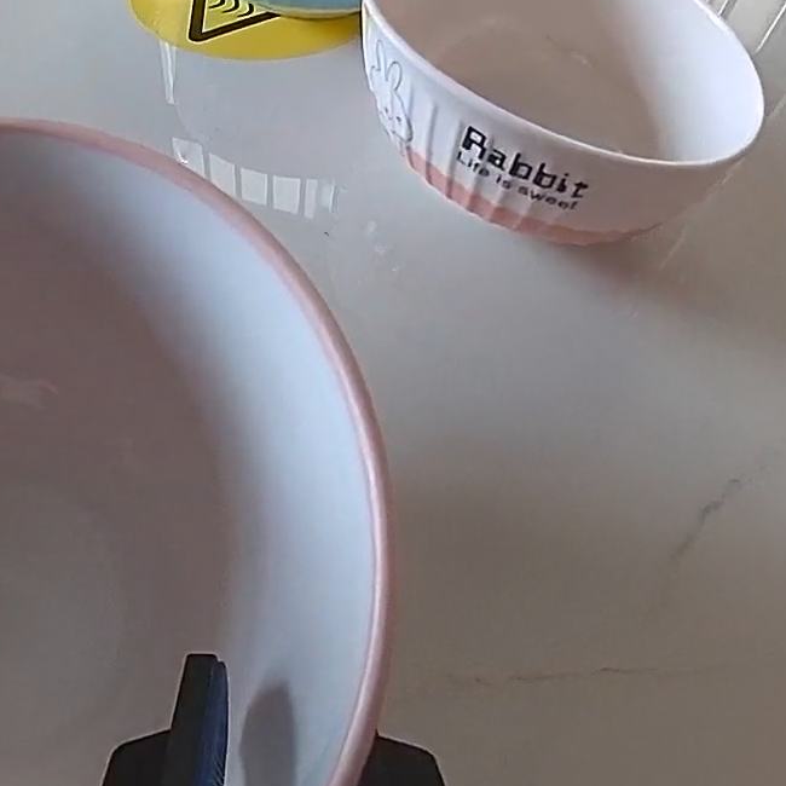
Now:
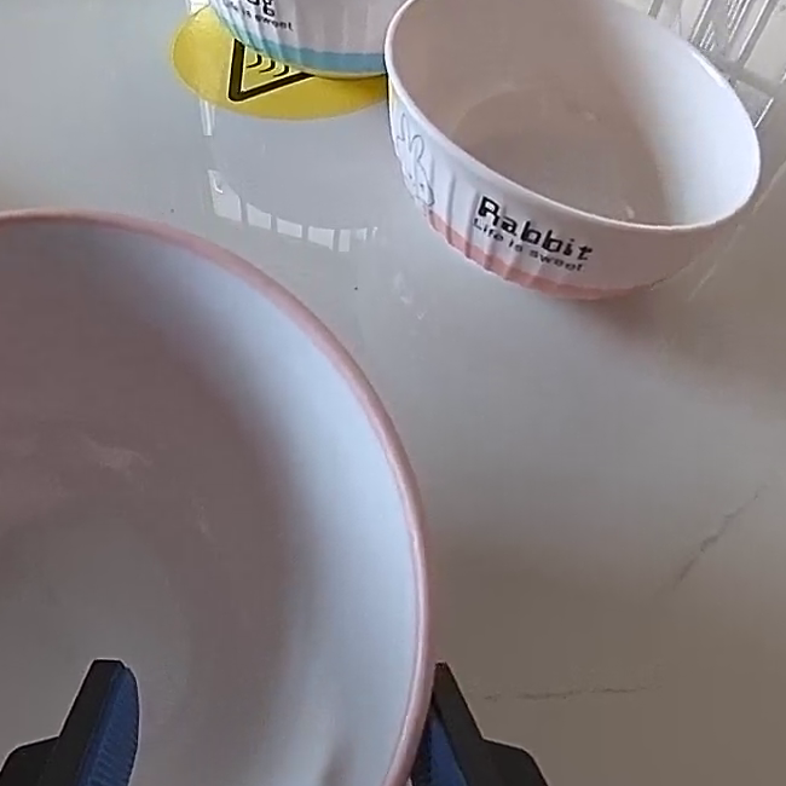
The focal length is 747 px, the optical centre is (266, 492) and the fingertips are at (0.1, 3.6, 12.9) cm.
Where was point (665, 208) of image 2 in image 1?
[660, 151]
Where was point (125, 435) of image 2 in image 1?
[50, 374]
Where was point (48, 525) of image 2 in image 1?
out of view
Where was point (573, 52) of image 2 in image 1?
out of view
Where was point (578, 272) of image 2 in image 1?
[572, 211]
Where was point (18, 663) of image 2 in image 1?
out of view
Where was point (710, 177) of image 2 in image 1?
[707, 117]
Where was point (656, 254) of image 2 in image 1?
[655, 194]
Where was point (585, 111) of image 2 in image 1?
[575, 52]
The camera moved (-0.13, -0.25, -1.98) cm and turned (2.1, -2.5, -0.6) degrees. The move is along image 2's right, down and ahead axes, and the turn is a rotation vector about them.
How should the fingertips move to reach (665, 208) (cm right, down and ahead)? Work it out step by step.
Match in image 1: (660, 151)
Lens distortion: too large to triangulate
Estimated depth ≈ 21.7 cm
Right of the camera ≈ 13.7 cm
Down from the camera ≈ -9.8 cm
From the fingertips = (right, down, depth) - fingertips = (13.7, -9.8, 21.7) - (0.1, 3.6, 12.9) = (13.6, -13.4, 8.8) cm
Between the fingers? no
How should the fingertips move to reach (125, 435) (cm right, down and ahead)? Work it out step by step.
Match in image 1: (50, 374)
Lens distortion: too large to triangulate
Estimated depth ≈ 16.9 cm
Right of the camera = (x - centre x) * depth / focal length = (125 - 266) * 16.9 / 747 = -3.2 cm
Down from the camera = (y - centre y) * depth / focal length = (435 - 492) * 16.9 / 747 = -1.3 cm
From the fingertips = (right, down, depth) - fingertips = (-3.2, -1.3, 16.9) - (0.1, 3.6, 12.9) = (-3.3, -4.9, 4.0) cm
Between the fingers? no
